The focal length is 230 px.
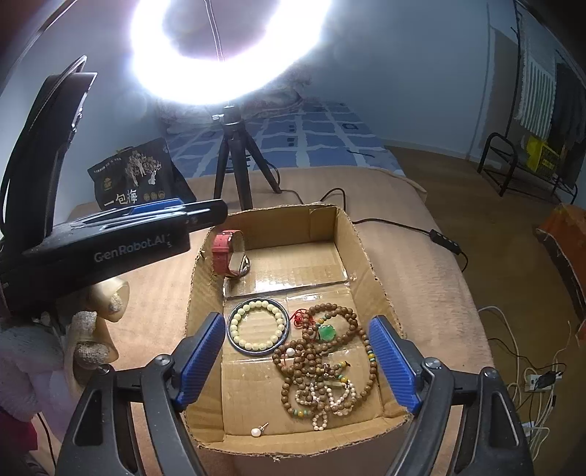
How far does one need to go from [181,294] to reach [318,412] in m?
0.228

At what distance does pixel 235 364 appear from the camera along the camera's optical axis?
0.209 meters

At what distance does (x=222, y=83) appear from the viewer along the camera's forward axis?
21.8 cm

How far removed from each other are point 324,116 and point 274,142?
0.432 metres

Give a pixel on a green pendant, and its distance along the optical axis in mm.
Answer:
[326, 332], 229 mm

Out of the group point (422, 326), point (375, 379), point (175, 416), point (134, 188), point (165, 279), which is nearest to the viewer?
point (175, 416)

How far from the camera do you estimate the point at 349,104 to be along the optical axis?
1.285 metres

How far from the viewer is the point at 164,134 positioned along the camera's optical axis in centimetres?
92.8

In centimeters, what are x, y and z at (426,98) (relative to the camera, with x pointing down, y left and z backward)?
(-114.8, -97.1, -114.1)

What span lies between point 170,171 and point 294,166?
0.996 ft

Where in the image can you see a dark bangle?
(258, 326)

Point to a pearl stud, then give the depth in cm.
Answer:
(256, 432), 15.6 cm

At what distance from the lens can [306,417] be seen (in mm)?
170

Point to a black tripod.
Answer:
(234, 161)

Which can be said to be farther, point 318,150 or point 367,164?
point 318,150

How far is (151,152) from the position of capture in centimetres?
31.1

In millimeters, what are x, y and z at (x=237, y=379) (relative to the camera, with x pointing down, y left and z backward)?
(127, 57, -197)

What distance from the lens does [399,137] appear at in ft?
4.706

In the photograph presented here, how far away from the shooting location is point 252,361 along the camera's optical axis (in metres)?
0.212

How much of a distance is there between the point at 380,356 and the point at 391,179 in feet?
1.522

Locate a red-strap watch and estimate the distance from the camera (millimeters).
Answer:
(231, 258), 249 millimeters

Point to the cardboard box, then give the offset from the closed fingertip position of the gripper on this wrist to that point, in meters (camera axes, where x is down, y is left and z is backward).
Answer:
(363, 253), offset (-0.038, -0.072, -0.103)
